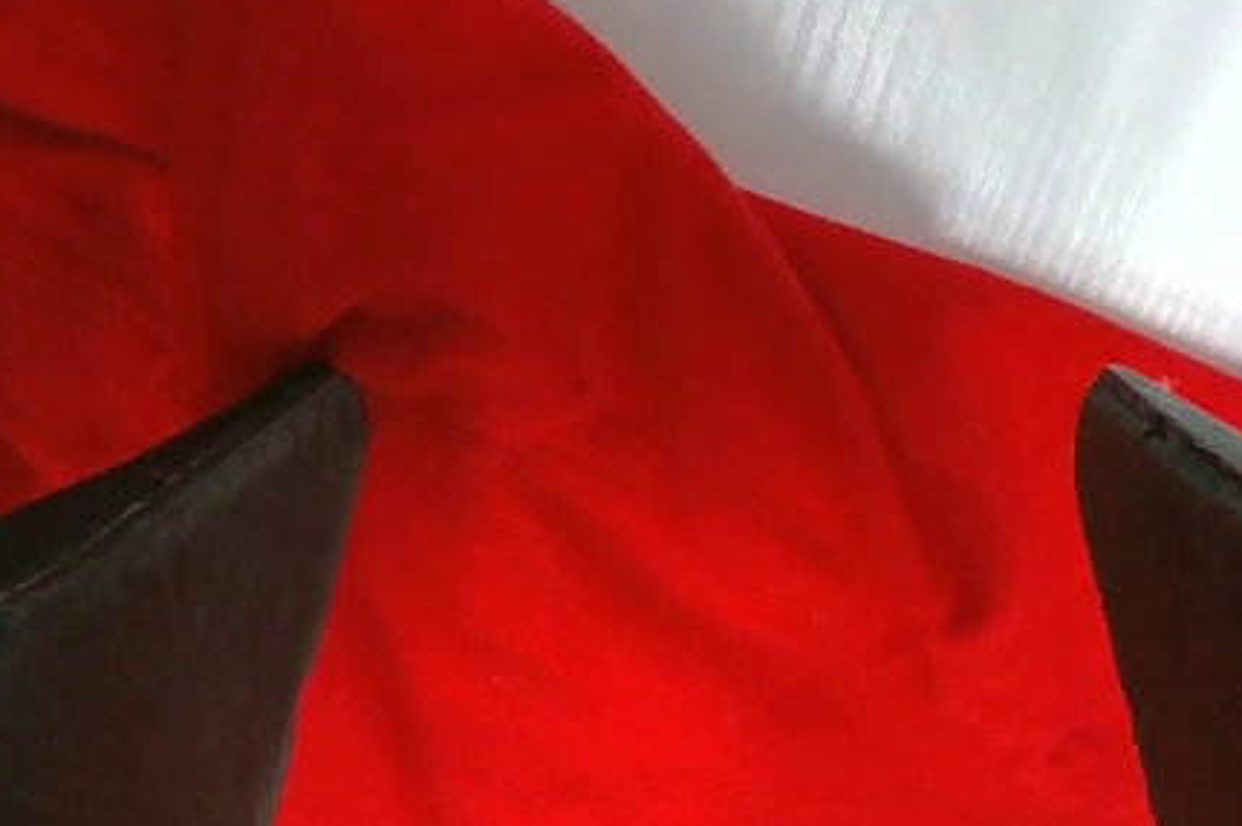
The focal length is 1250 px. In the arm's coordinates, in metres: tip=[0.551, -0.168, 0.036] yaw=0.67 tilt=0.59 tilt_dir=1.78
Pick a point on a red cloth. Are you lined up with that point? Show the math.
Red cloth: at (613, 270)
Spot straight below the gripper: (702, 398)
Gap right in the picture ≈ -0.011 m
Gap up in the picture ≈ 0.017 m
Picture right, in the arm's axes = (cos(yaw), sin(yaw)) = (cos(0.67), sin(0.67)) = (0.784, 0.621)
Picture up, in the arm's axes = (-sin(yaw), cos(yaw)) = (-0.621, 0.784)
Move = gap right × picture right + gap up × picture up = -0.011 × (0.784, 0.621) + 0.017 × (-0.621, 0.784) = (-0.019, 0.006) m
Target = tip + move = (0.551, -0.168) + (-0.019, 0.006) = (0.532, -0.162) m
Length of the move = √((-0.019)² + 0.006²) = 0.01992 m
Lined up (within 0.02 m)? 0.01992 < 0.02, so yes
